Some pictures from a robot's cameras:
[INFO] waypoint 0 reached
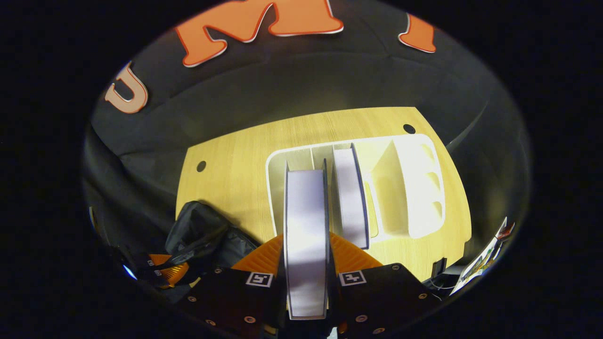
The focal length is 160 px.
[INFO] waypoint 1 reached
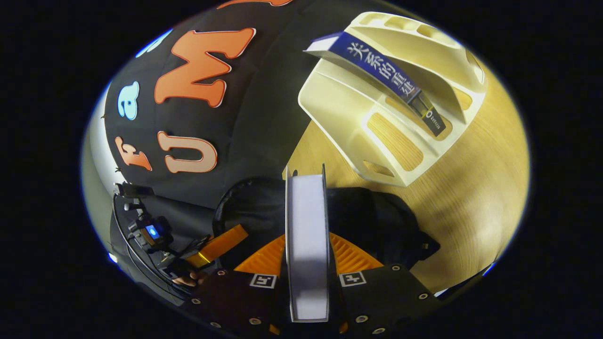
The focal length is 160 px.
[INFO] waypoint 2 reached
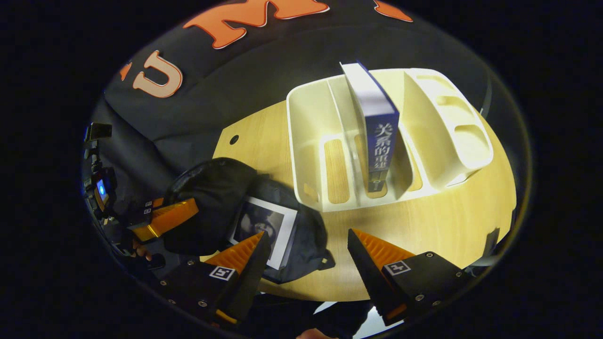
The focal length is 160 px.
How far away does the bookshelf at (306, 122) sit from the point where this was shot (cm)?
32.5
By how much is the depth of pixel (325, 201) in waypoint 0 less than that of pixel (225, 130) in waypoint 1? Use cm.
41.6
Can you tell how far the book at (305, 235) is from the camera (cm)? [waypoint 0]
11.9
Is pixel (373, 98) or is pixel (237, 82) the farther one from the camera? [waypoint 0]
pixel (373, 98)
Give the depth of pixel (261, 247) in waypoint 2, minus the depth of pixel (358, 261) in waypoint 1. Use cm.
3.8
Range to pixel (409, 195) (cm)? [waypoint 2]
24.6
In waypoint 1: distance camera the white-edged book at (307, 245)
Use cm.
11.4
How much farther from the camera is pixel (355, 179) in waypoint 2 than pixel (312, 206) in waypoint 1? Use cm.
18.9
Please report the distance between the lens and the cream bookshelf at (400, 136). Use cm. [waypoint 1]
25.4
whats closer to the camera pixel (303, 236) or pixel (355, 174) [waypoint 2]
pixel (303, 236)
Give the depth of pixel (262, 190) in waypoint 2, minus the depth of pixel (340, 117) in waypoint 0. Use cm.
-15.1
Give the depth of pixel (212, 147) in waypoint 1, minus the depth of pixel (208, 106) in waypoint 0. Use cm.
20.7
